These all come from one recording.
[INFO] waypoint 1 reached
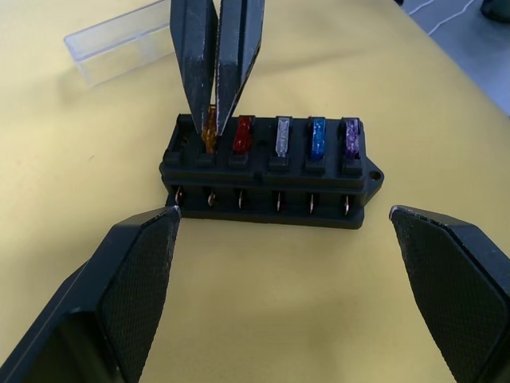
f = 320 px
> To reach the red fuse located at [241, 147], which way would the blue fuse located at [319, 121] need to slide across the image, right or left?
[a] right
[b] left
b
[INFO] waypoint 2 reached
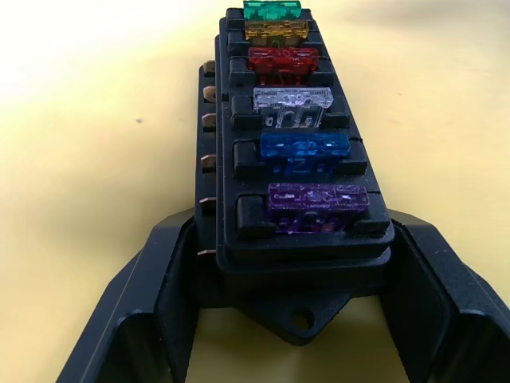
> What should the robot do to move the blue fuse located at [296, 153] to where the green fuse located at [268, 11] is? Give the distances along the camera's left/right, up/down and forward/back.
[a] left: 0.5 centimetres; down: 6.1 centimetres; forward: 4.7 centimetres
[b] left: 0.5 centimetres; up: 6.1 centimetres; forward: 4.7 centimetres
b
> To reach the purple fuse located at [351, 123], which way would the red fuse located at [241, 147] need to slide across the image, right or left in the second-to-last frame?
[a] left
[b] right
b
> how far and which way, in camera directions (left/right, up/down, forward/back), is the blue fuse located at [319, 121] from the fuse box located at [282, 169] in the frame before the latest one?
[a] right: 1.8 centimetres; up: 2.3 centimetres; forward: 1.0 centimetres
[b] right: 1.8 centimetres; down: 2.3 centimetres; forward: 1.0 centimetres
a
